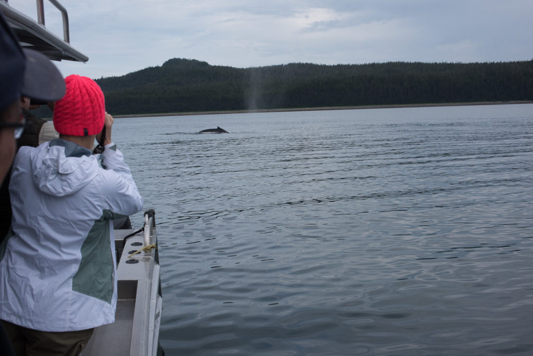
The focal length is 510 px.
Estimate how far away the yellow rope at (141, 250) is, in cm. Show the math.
Edge pixels: (127, 256), (156, 246)
Real span: about 30.5 cm
Apparent span = sqrt((156 - 127)^2 + (256 - 246)^2) = 31 px
Distance = focal length * real span / apparent span = 510 * 30.5 / 31 = 501.8 cm
